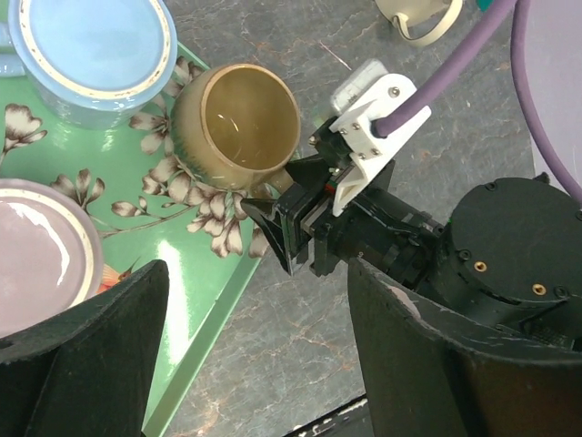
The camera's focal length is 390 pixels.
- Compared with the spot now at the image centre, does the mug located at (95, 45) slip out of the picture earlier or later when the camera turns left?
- later
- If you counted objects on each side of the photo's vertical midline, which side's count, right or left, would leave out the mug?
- right
